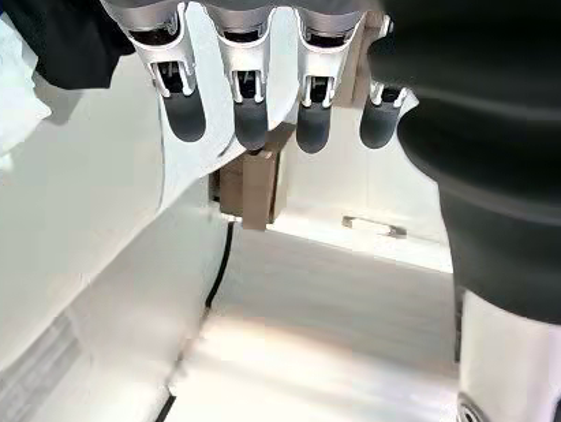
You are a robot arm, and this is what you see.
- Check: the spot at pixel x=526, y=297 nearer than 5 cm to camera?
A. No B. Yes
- A
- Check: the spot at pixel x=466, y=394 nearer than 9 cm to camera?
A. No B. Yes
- A
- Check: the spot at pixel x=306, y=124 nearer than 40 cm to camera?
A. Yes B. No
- A
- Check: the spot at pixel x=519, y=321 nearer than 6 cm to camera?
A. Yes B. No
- B
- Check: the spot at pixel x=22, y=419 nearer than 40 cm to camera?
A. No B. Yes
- A
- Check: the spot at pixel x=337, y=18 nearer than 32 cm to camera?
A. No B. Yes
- B
